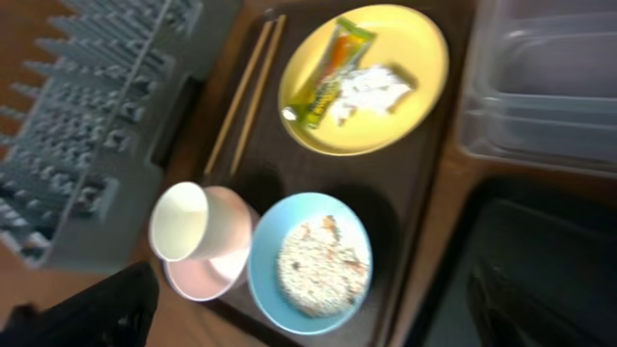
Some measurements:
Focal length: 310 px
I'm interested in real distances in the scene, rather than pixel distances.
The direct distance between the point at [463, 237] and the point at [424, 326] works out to 8 cm.
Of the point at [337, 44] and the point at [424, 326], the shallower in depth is the point at [424, 326].
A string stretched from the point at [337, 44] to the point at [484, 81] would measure 21 cm.
